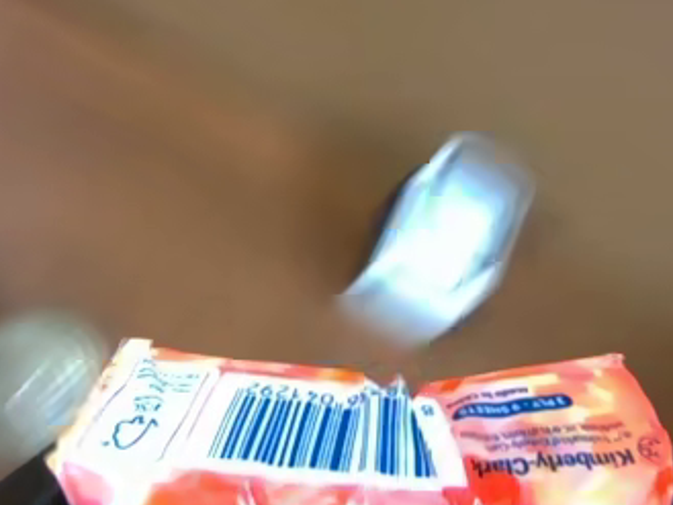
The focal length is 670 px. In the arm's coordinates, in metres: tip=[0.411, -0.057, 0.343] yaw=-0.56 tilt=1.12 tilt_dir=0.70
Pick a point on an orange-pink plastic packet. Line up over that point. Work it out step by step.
Orange-pink plastic packet: pixel (530, 475)
Spot straight below the gripper: (358, 440)
Gap right in the image ≈ 0.004 m
Gap up in the image ≈ -0.010 m
Image right, in the arm's axes = (cos(yaw), sin(yaw)) = (cos(-0.56), sin(-0.56)) = (0.847, -0.531)
Image up, in the arm's axes = (-sin(yaw), cos(yaw)) = (0.531, 0.847)
Move = gap right × image right + gap up × image up = 0.004 × (0.847, -0.531) + (-0.010) × (0.531, 0.847) = (-0.002, -0.011) m
New position = tip + move = (0.411, -0.057) + (-0.002, -0.011) = (0.409, -0.068) m
Length of the move = √((-0.002)² + (-0.011)²) = 0.011 m
Lined up before the move (within 0.02 m)? 0.011 < 0.02, so yes
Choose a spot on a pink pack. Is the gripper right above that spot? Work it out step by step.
Pink pack: pixel (365, 471)
Spot straight below the gripper: (358, 440)
Gap right in the image ≈ -0.013 m
Gap up in the image ≈ -0.009 m
Image right, in the arm's axes = (cos(yaw), sin(yaw)) = (cos(-0.56), sin(-0.56)) = (0.847, -0.531)
Image up, in the arm's axes = (-sin(yaw), cos(yaw)) = (0.531, 0.847)
Move = gap right × image right + gap up × image up = -0.013 × (0.847, -0.531) + (-0.009) × (0.531, 0.847) = (-0.016, -0.001) m
New position = tip + move = (0.411, -0.057) + (-0.016, -0.001) = (0.395, -0.058) m
Length of the move = √((-0.016)² + (-0.001)²) = 0.016 m
Lined up (within 0.02 m)? 0.016 < 0.02, so yes
